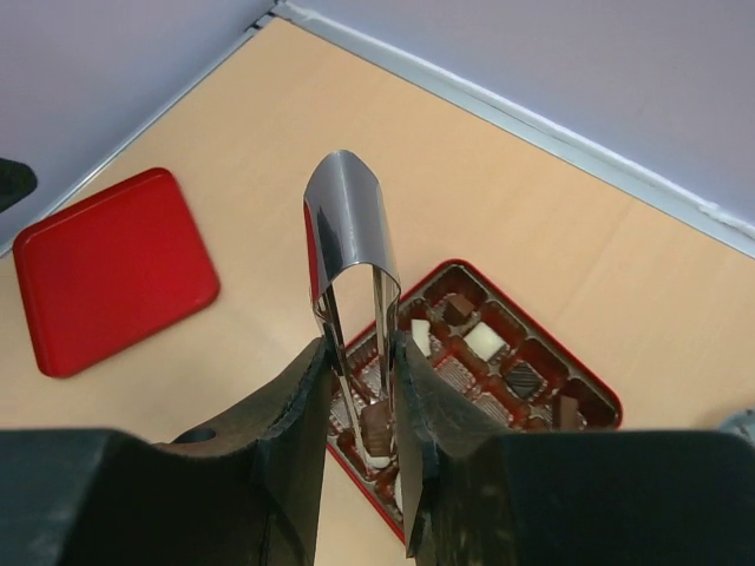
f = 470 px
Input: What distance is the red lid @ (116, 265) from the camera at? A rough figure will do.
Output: 48 cm
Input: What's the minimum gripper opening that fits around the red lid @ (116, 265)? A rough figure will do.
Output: 19 cm
